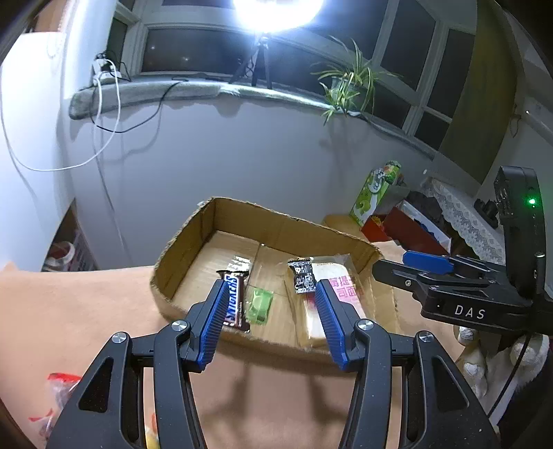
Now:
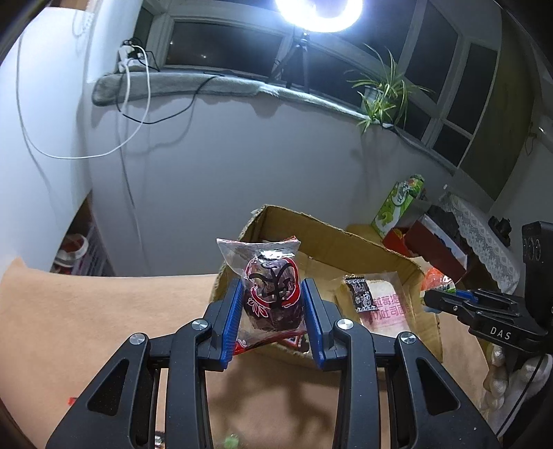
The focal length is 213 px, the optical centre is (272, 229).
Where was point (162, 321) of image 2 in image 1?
[124, 304]
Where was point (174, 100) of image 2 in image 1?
[142, 108]
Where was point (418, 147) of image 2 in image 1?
[392, 134]
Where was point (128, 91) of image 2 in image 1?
[100, 103]
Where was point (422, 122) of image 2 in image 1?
[402, 110]
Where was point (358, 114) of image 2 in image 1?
[323, 105]
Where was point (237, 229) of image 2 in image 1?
hidden
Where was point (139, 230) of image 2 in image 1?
[121, 234]
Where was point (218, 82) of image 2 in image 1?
[182, 88]
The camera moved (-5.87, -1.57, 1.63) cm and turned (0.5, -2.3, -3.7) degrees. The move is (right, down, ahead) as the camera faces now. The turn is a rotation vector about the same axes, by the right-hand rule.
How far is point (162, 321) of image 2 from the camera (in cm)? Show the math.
In image 1: (124, 304)
Lens distortion: too large to triangulate
Depth ≈ 18.2 cm
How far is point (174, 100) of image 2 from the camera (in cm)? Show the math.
In image 1: (142, 108)
Lens distortion: too large to triangulate
Depth ≈ 40.0 cm
